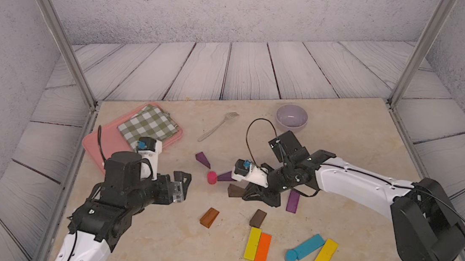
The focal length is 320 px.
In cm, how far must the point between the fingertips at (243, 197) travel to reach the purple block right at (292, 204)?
18.0
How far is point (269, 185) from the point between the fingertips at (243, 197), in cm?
11.0
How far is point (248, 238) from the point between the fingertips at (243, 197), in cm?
12.1
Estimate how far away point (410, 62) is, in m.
1.124
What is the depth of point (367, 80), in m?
1.206
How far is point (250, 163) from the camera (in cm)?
76.7
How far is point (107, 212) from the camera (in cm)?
53.7
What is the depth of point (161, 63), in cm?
114.0
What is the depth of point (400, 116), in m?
1.244
